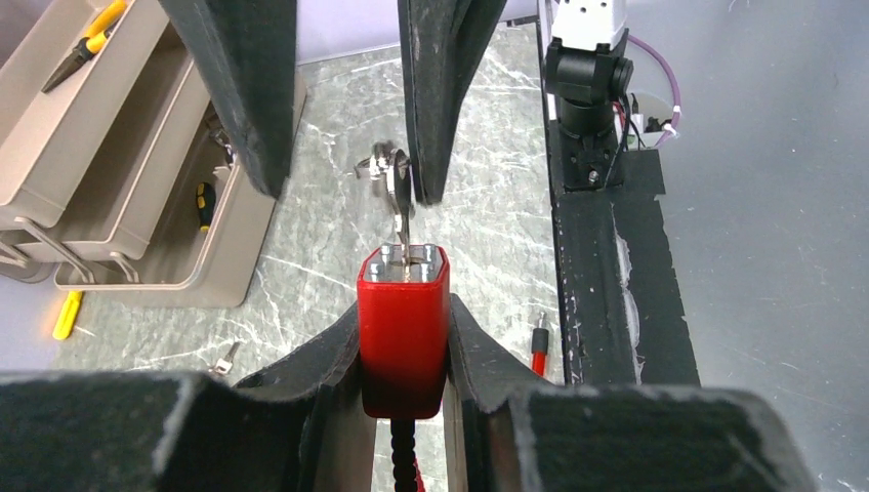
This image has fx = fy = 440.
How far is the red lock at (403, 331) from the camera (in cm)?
9.0
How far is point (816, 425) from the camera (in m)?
0.378
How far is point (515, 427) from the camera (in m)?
0.033
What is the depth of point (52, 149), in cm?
43.0
